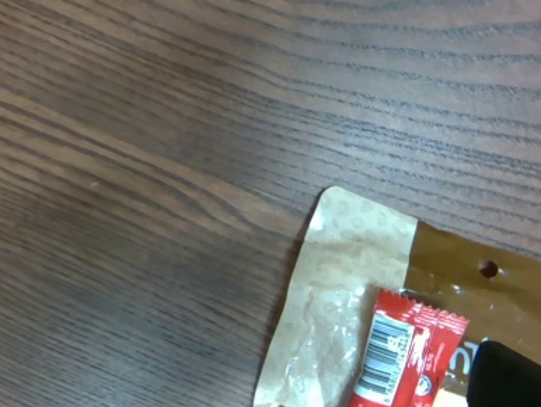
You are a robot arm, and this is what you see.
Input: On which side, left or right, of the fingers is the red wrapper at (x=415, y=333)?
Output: Right.
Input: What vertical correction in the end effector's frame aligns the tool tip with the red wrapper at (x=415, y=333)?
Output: 46mm down.
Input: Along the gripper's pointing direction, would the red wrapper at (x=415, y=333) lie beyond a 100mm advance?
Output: Nope.
